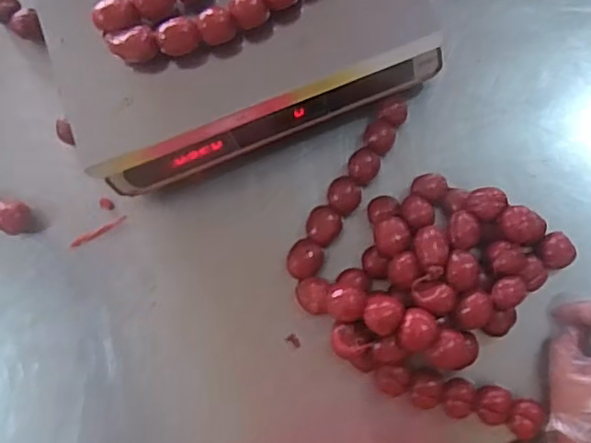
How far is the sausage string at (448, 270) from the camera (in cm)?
59.6
